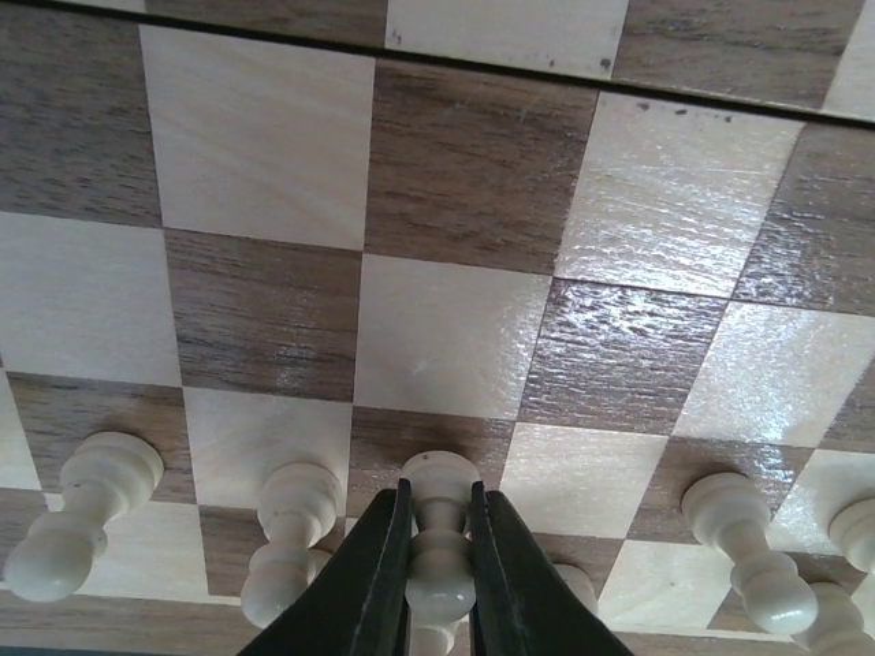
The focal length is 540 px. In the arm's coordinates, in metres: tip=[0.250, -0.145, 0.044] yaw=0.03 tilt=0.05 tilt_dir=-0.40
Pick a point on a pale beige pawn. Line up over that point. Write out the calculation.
Pale beige pawn: pixel (837, 634)
Where the gripper would land: (443, 517)
Gap right in the image: about 0.087 m
Gap up in the image: about -0.040 m
Image right, in the arm's axes = (cos(yaw), sin(yaw)) = (cos(0.03), sin(0.03)) = (1.000, 0.030)
Image up, in the arm's axes = (-sin(yaw), cos(yaw)) = (-0.030, 1.000)
Move = gap right * image right + gap up * image up = 0.087 * (1.000, 0.030) + (-0.040) * (-0.030, 1.000) = (0.088, -0.037) m
Goal = tip + move = (0.250, -0.145) + (0.088, -0.037) = (0.338, -0.182) m
Length of the move = sqrt(0.088^2 + (-0.037)^2) = 0.095 m
Already lined up (within 0.02 m)? 0.095 >= 0.02, so no
